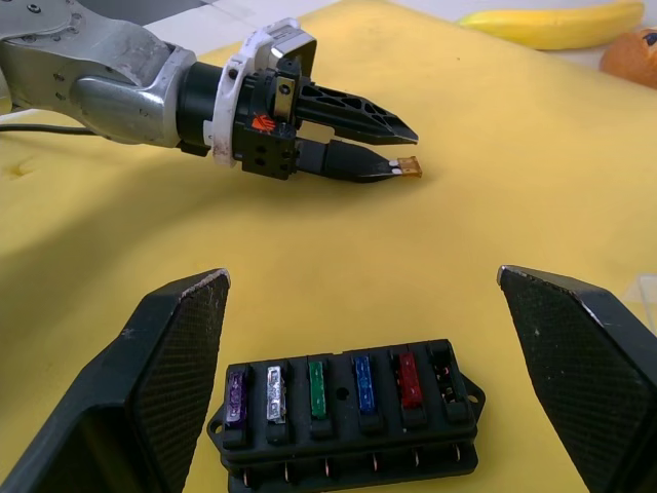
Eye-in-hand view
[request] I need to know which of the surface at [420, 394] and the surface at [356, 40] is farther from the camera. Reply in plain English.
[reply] Between the surface at [420, 394] and the surface at [356, 40], the greater distance from the camera belongs to the surface at [356, 40].
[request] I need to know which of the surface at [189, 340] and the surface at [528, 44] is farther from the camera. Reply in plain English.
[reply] Between the surface at [189, 340] and the surface at [528, 44], the greater distance from the camera belongs to the surface at [528, 44].
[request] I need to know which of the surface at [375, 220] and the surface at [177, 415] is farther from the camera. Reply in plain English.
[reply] Between the surface at [375, 220] and the surface at [177, 415], the greater distance from the camera belongs to the surface at [375, 220].
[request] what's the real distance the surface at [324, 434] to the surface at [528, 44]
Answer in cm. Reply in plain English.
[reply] The real-world distance between the surface at [324, 434] and the surface at [528, 44] is approximately 40.6 cm.
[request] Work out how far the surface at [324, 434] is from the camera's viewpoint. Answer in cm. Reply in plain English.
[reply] The surface at [324, 434] lies at roughly 13.8 cm from the camera.
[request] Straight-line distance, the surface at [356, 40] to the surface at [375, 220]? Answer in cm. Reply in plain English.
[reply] Taking depth into account, the surface at [356, 40] and the surface at [375, 220] are 25.9 cm apart.
